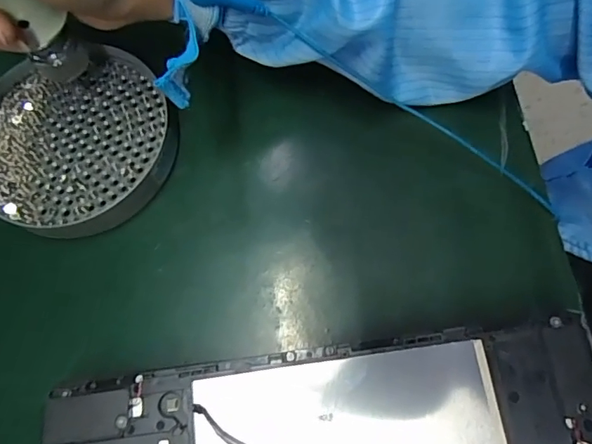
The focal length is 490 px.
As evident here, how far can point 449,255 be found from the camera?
261mm

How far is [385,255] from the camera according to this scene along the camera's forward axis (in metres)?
0.267

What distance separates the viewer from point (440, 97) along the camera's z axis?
27.9 cm

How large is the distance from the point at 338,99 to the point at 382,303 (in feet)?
0.395

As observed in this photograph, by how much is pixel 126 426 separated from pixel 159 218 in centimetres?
11.0

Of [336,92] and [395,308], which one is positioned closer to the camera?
[395,308]

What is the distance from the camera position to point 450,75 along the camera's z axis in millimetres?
263

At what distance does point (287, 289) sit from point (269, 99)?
112mm

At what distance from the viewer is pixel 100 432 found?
215mm

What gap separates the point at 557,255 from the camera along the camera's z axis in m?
0.250

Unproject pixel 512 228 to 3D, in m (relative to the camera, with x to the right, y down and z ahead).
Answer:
(0.116, 0.004, 0.257)

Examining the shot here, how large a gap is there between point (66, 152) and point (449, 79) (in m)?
0.221

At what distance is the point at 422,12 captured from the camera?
0.799 ft

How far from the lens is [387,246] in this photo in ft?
0.879

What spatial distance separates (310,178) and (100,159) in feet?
0.393

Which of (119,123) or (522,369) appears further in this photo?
(119,123)

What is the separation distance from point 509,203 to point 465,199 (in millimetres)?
23

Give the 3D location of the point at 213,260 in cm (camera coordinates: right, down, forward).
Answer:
(-4.5, 2.1, 27.1)

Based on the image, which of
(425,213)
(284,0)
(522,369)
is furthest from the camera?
(425,213)

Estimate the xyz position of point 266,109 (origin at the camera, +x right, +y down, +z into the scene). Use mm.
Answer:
(-17, -66, 286)

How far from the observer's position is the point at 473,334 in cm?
21.8

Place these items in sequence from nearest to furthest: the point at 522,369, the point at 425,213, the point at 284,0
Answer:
the point at 522,369 < the point at 284,0 < the point at 425,213

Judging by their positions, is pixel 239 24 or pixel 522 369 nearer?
pixel 522 369
